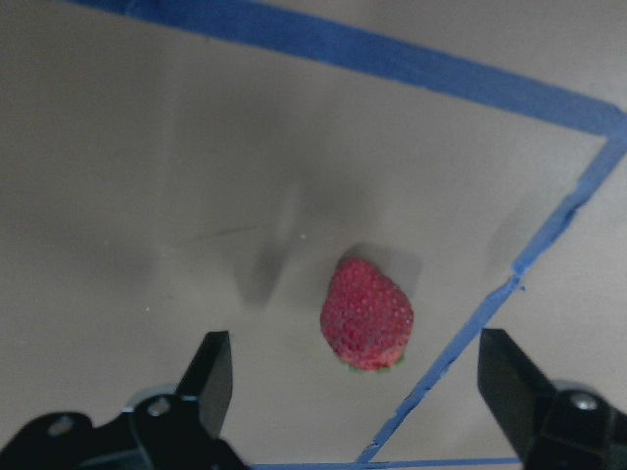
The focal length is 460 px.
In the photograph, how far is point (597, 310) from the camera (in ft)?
0.663

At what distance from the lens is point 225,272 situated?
15.2cm

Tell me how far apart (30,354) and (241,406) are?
0.295 feet

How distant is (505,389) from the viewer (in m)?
0.124

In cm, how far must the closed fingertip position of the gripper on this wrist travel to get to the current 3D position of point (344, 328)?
1.6

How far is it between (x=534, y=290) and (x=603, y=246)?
0.099ft

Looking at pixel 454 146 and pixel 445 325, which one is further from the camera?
pixel 445 325

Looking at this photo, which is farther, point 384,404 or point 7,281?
point 384,404

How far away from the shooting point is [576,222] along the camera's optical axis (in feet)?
0.530

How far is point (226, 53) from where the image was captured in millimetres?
106

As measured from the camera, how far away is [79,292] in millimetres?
149

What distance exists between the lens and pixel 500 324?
198mm

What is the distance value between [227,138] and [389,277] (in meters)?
0.079

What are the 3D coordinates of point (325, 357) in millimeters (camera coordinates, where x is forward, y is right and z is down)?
(195, 2, 53)

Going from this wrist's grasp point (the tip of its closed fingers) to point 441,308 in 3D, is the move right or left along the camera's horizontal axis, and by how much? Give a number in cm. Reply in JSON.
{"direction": "right", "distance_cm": 3.7}

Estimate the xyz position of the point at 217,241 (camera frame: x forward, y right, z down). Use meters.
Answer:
(0.142, -0.032, 0.002)

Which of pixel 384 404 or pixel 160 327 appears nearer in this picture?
pixel 160 327

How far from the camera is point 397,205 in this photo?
0.144 meters

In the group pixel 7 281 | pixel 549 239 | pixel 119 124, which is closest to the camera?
pixel 119 124

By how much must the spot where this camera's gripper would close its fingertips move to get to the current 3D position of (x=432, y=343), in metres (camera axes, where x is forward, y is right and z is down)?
(0.041, 0.037, 0.009)

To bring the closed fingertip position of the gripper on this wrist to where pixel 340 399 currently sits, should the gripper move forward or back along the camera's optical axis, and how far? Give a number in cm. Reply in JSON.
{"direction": "forward", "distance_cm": 6.2}

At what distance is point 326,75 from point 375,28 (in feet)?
0.051

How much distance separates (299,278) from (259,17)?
8.7 cm

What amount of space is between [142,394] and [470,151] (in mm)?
161

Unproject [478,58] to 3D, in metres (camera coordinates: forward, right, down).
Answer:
(0.115, 0.040, -0.044)

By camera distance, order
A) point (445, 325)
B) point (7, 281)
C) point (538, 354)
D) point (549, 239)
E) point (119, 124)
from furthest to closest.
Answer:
point (538, 354)
point (445, 325)
point (549, 239)
point (7, 281)
point (119, 124)

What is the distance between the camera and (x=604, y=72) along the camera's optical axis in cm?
12.3
